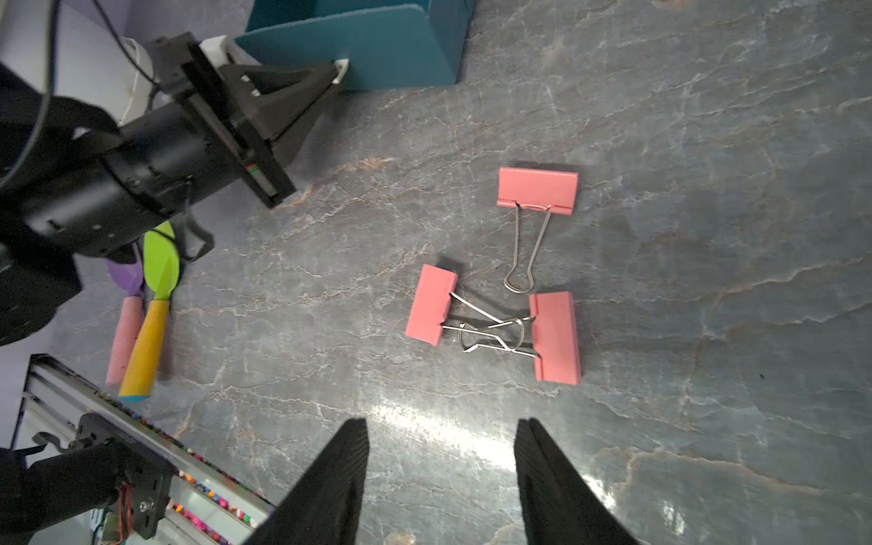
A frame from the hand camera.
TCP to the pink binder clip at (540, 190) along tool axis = 14.2 cm
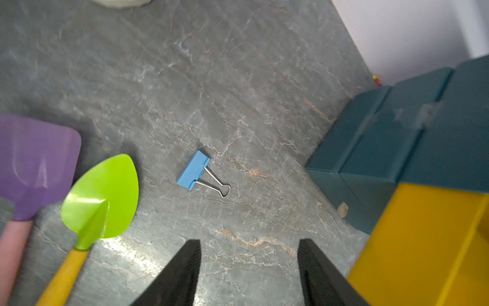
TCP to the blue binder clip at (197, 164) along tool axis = 15.1 cm
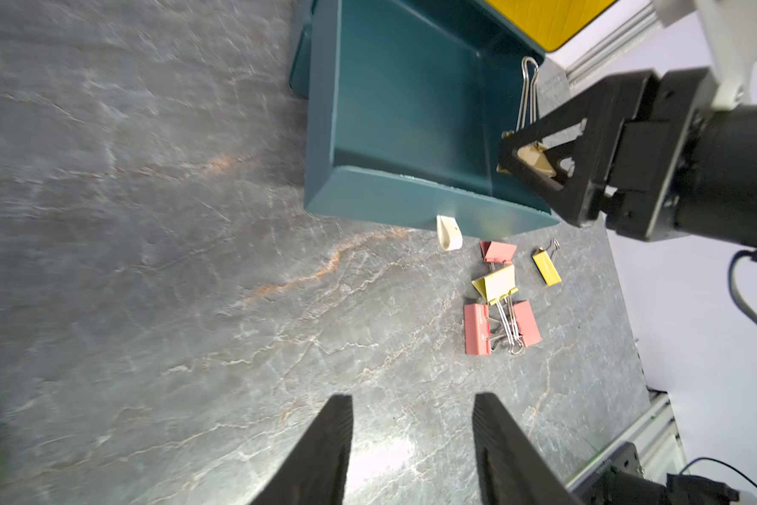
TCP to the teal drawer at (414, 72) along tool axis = 23.5 cm
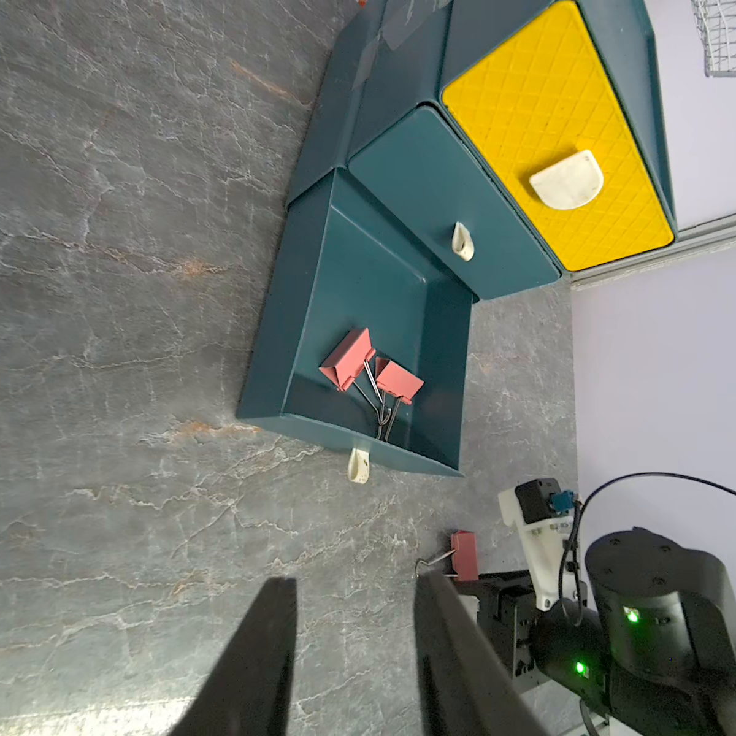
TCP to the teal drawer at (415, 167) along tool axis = 23.3 cm
